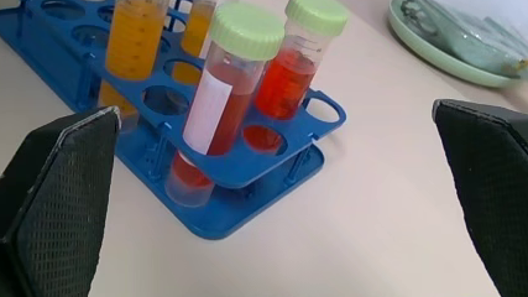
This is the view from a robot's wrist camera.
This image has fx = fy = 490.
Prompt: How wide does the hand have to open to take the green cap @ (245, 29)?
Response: 32 millimetres.

